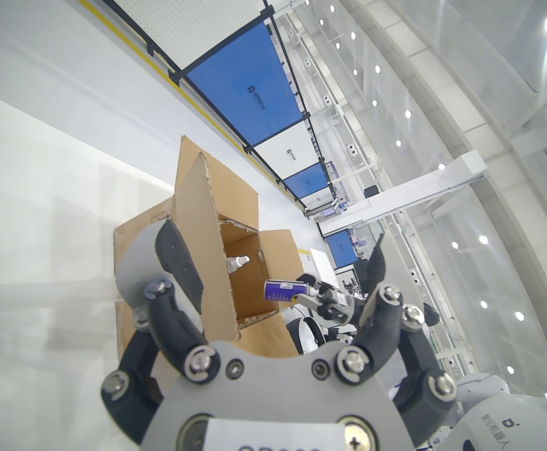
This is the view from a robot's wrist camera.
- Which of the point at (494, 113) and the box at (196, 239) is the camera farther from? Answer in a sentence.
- It would be the point at (494, 113).
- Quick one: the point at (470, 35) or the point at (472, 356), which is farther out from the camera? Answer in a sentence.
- The point at (472, 356) is further.
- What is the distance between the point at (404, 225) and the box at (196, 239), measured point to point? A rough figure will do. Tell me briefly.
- approx 9.6 m
